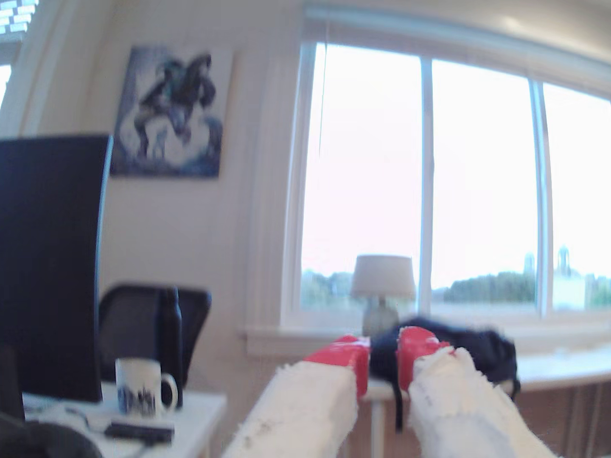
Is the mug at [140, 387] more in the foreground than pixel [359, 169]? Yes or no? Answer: yes
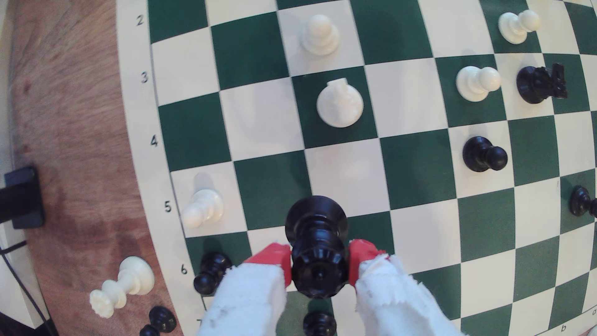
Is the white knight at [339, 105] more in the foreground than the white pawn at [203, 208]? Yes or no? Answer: yes
